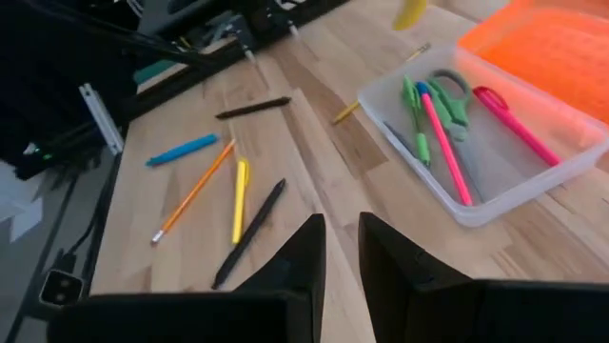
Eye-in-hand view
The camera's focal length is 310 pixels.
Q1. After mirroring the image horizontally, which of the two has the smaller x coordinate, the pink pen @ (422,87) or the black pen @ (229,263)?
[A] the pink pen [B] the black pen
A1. [A] the pink pen

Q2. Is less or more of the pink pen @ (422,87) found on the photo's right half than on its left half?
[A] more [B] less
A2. [A] more

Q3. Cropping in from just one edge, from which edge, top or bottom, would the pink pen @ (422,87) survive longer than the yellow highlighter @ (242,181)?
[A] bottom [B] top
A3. [A] bottom

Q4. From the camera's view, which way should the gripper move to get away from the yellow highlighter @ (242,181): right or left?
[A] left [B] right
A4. [B] right

